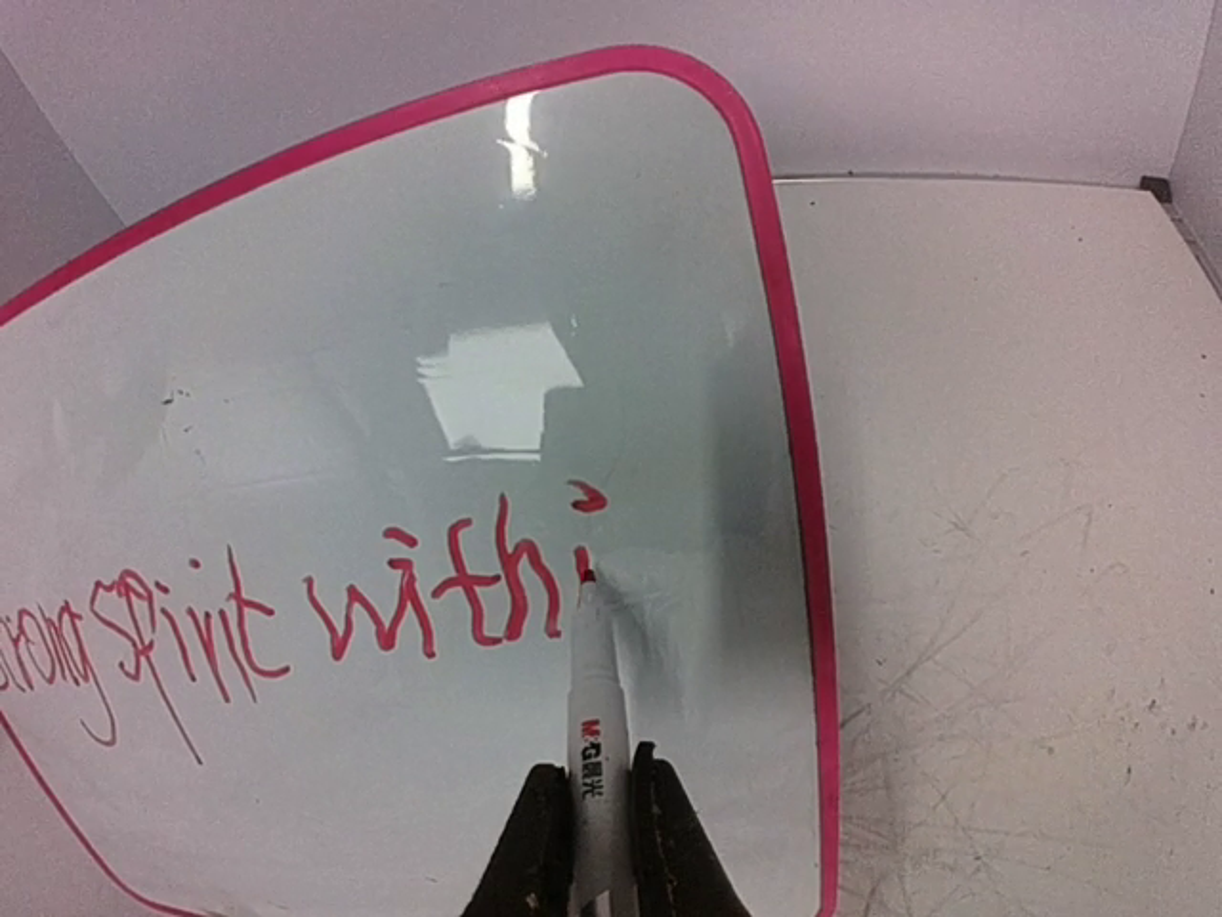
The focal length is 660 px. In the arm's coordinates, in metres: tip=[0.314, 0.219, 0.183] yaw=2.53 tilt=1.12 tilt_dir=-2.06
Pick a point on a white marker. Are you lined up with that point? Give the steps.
White marker: pixel (600, 755)
Where the gripper would land, going straight down: (612, 788)
Error right in the picture ≈ 0.000 m
Error up in the picture ≈ 0.004 m
Picture right, in the arm's axes = (cos(yaw), sin(yaw)) = (cos(2.53), sin(2.53)) = (-0.819, 0.574)
Picture up, in the arm's axes = (-sin(yaw), cos(yaw)) = (-0.574, -0.819)
Move = error right × picture right + error up × picture up = 0.000 × (-0.819, 0.574) + 0.004 × (-0.574, -0.819) = (-0.002, -0.003) m
Target = tip + move = (0.314, 0.219) + (-0.002, -0.003) = (0.312, 0.216) m
Length of the move = √((-0.002)² + (-0.003)²) = 0.004 m
Lined up (within 0.02 m)? 0.004 < 0.02, so yes
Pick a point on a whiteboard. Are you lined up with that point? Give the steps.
Whiteboard: pixel (337, 415)
Where the gripper would land, going straight down: (612, 788)
Error right in the picture ≈ -0.064 m
Error up in the picture ≈ 0.082 m
Picture right, in the arm's axes = (cos(yaw), sin(yaw)) = (cos(2.53), sin(2.53)) = (-0.819, 0.574)
Picture up, in the arm's axes = (-sin(yaw), cos(yaw)) = (-0.574, -0.819)
Move = error right × picture right + error up × picture up = -0.064 × (-0.819, 0.574) + 0.082 × (-0.574, -0.819) = (0.005, -0.104) m
Target = tip + move = (0.314, 0.219) + (0.005, -0.104) = (0.319, 0.115) m
Length of the move = √(0.005² + (-0.104)²) = 0.104 m
Lined up (within 0.02 m)? 0.104 ≥ 0.02, so no
